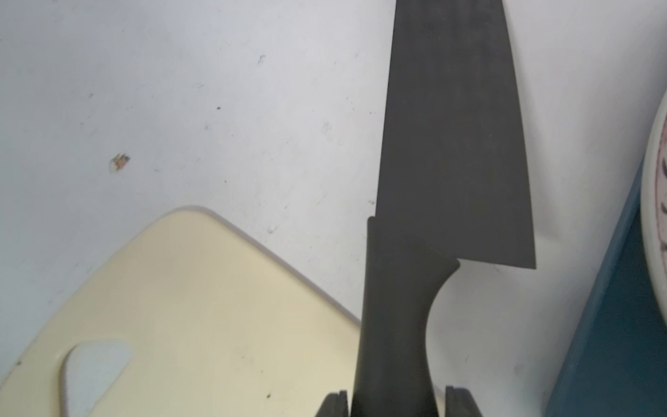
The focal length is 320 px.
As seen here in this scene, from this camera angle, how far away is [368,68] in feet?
0.582

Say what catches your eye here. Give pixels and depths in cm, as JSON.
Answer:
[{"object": "matte black knife", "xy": [451, 124], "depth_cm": 12.9}, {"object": "smooth cream cutting board", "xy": [201, 319], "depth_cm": 15.9}]

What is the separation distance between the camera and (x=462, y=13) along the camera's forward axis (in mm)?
152

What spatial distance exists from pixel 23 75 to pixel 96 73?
0.045m

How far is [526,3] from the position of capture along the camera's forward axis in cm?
17.6

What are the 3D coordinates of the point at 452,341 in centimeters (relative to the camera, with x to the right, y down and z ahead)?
(5.7, 5.8, 14.4)

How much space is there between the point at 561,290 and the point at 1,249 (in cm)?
28.8

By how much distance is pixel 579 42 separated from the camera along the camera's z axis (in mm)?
168

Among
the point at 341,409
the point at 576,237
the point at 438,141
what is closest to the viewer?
the point at 341,409

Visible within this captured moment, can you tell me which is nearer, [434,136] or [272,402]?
[434,136]

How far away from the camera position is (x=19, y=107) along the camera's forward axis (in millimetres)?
196

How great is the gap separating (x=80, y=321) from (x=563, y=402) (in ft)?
0.753

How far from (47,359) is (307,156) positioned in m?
0.160

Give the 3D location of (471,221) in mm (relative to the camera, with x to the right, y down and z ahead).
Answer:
(52, 5, 114)

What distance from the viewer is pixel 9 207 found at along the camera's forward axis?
185 millimetres

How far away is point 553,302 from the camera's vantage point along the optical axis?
0.142 m

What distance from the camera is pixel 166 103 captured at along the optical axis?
18.7cm

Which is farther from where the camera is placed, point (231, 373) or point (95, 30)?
point (95, 30)
